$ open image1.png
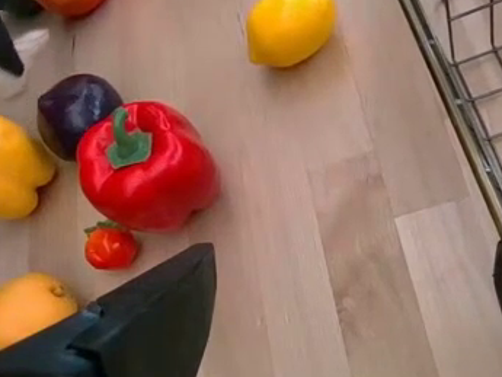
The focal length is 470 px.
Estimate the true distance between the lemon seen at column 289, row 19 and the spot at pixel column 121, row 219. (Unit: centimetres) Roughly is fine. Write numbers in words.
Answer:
Seventeen centimetres.
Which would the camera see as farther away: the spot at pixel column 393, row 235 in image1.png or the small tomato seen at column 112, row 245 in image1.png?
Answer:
The small tomato seen at column 112, row 245 in image1.png.
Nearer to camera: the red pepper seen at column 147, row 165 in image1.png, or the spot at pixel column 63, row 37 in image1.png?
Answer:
The red pepper seen at column 147, row 165 in image1.png.
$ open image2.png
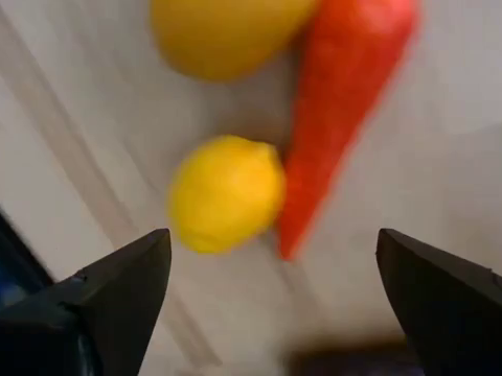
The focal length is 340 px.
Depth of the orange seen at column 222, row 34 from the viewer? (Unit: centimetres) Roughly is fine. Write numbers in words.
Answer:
Thirteen centimetres.
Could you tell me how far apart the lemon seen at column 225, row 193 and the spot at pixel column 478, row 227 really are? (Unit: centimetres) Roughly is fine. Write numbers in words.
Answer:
Fourteen centimetres.
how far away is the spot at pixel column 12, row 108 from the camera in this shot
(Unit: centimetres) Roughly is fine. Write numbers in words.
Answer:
Twenty centimetres.
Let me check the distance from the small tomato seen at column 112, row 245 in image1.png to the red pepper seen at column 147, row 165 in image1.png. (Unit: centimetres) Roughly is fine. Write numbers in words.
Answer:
Eight centimetres.
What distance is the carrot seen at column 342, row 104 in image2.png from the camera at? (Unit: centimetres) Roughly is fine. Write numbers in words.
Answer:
Fifteen centimetres.
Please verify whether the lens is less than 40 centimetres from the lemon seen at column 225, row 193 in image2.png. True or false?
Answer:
True.
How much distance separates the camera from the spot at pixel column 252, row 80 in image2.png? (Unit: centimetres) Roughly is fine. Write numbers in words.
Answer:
Seventeen centimetres.
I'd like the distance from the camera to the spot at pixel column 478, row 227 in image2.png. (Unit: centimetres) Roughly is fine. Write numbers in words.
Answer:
Nineteen centimetres.
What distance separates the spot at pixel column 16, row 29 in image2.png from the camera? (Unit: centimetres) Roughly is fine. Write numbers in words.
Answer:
Eighteen centimetres.
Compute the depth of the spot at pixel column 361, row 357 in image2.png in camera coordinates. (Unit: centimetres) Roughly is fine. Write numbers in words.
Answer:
Twenty-eight centimetres.
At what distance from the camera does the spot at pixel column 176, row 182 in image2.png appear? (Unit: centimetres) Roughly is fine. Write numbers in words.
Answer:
Eighteen centimetres.
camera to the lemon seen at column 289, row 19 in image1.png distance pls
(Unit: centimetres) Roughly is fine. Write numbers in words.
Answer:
Thirty-one centimetres.
